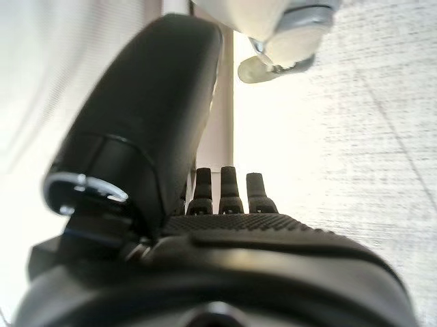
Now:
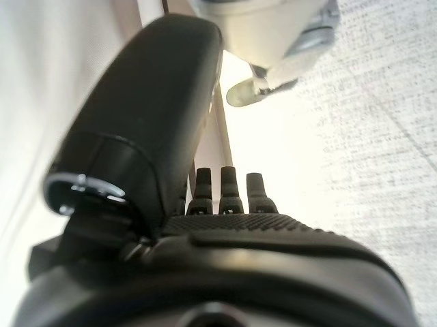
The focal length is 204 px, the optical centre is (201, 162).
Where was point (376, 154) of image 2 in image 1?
[375, 151]
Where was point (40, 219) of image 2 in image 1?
[36, 165]
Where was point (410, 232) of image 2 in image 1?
[390, 229]
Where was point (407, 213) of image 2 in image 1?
[392, 211]
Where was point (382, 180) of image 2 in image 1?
[375, 176]
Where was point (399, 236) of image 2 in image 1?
[379, 231]
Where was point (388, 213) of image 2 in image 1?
[373, 209]
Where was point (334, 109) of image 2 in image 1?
[344, 99]
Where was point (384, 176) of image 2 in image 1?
[377, 173]
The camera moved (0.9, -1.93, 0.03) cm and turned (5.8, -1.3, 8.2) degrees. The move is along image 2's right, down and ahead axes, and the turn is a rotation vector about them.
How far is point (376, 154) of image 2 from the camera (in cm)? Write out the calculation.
In image 1: (375, 151)
Lens distortion: small
With the camera's turn undone = (375, 151) rotated by (-5.8, 1.3, -8.2) degrees = (380, 146)
Disparity in y = 146 − 154 = -8 px, too small to triangulate
Estimated depth ≈ 50.8 cm
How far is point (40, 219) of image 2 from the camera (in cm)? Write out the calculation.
In image 1: (36, 165)
Lens distortion: small
With the camera's turn undone = (36, 165) rotated by (-5.8, 1.3, -8.2) degrees = (45, 209)
Disparity in y = 209 − 219 = -10 px
Pixels from centre = 209 − 162 = 47 px
Depth = (focal length × move down − pixels from centre × move ahead) ÷ disparity = (204 × (-1.93) − 47 × 0.03) ÷ (-10) = (-393.72 − 1.41) ÷ (-10) = -395.13 ÷ (-10) = 39.5 cm
